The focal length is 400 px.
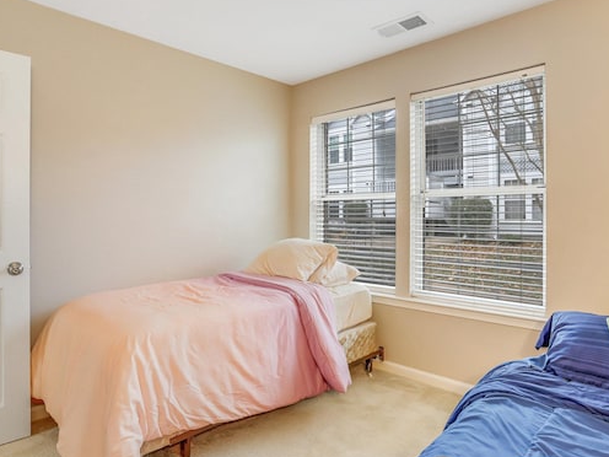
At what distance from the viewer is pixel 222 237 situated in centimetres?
355

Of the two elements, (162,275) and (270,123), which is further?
(270,123)

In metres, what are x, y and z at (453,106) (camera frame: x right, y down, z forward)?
(1.13, -0.92, 3.01)

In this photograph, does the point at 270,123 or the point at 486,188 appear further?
the point at 270,123

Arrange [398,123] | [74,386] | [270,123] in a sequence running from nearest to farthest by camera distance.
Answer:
[74,386] → [398,123] → [270,123]

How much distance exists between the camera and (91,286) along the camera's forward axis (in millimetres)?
2785

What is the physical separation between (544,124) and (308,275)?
6.16 feet

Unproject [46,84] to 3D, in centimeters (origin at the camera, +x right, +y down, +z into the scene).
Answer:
(-166, -93, 259)

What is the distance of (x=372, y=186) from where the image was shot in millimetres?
3562

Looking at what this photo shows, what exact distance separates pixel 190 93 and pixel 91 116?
0.82 meters

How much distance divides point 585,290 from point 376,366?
1.64 meters

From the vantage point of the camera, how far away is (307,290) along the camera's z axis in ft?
8.84

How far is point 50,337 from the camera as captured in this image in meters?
2.36

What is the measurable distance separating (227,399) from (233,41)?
8.27 ft

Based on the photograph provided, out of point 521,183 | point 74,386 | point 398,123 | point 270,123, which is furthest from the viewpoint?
point 270,123

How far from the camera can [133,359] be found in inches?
70.4

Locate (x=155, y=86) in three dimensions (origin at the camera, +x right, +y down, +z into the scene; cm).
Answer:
(-115, -109, 309)

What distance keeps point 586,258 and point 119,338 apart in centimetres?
260

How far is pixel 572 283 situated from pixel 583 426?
4.55 feet

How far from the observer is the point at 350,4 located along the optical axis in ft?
8.29

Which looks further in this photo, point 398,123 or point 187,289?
point 398,123

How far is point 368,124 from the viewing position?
358 centimetres

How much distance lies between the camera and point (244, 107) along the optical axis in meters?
3.69
